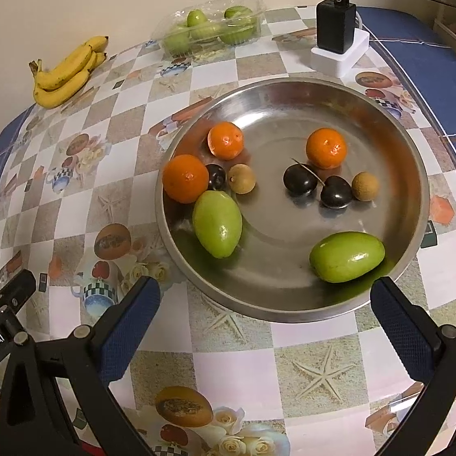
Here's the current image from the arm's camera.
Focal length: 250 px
Let's figure out how wide the dark round fruit at <299, 181> is. Answer in m. Answer: Approximately 0.025 meters.
Could you tell me how far apart the steel bowl at <268, 280> and the green mango at <342, 257> really are in m? Answer: 0.064 meters
Camera-to-green mango at <342, 257> range in m? Answer: 0.161 meters.
